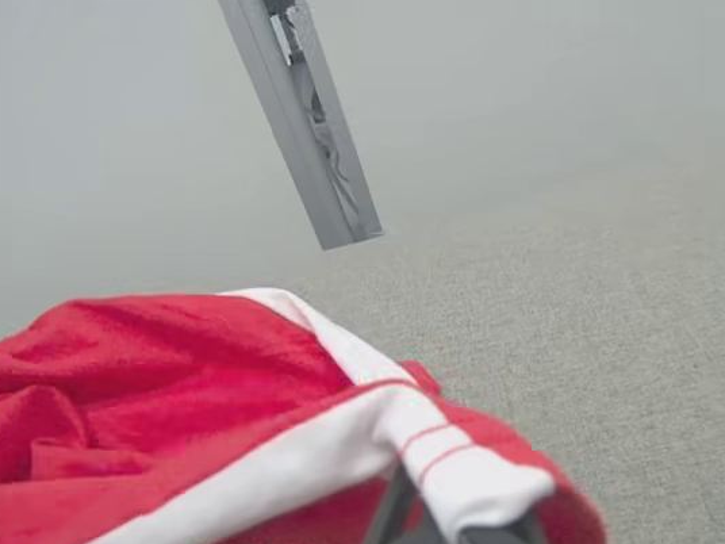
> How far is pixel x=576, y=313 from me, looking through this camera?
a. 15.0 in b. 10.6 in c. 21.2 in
b
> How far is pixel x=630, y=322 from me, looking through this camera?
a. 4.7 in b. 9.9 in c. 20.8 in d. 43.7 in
b
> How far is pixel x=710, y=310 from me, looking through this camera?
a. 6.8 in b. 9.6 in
b
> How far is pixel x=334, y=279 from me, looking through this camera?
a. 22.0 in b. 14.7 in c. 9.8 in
b
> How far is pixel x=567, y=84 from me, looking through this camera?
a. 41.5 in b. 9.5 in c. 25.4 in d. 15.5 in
c
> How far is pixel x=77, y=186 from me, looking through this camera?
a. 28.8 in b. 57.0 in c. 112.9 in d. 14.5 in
a
